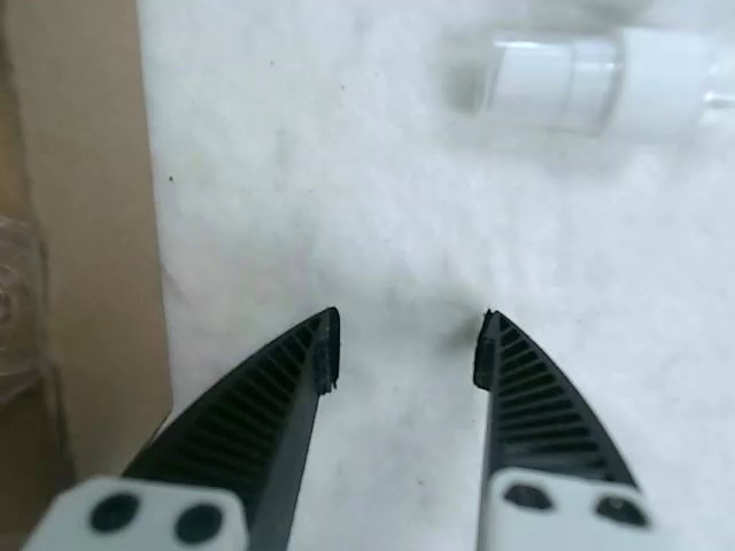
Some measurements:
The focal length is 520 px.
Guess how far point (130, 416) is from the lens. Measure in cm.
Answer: 10 centimetres
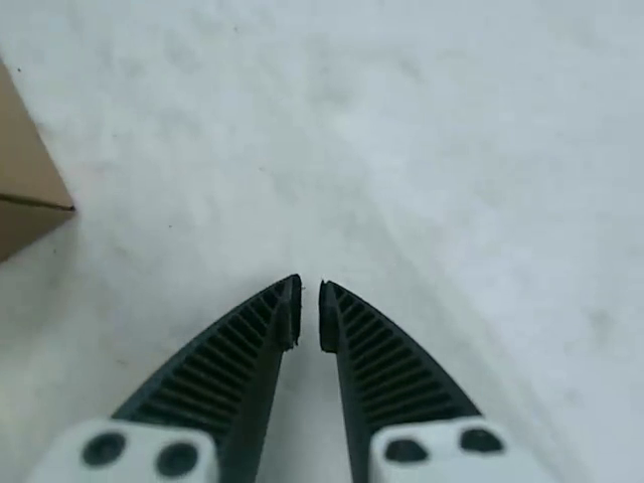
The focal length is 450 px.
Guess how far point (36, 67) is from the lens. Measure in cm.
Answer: 15 centimetres
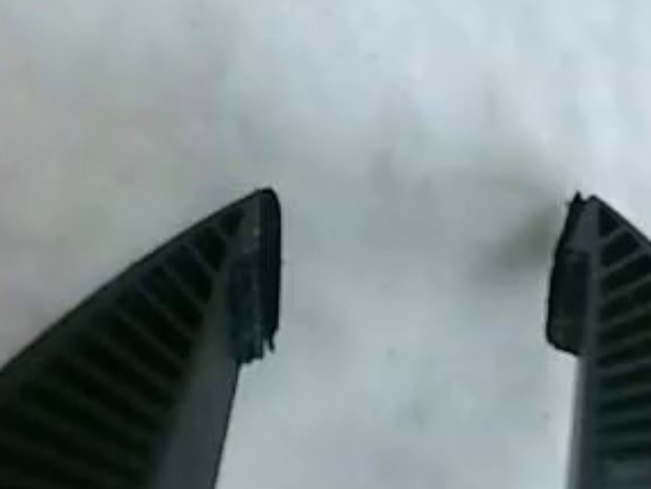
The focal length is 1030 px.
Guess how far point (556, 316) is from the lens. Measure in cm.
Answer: 12 centimetres
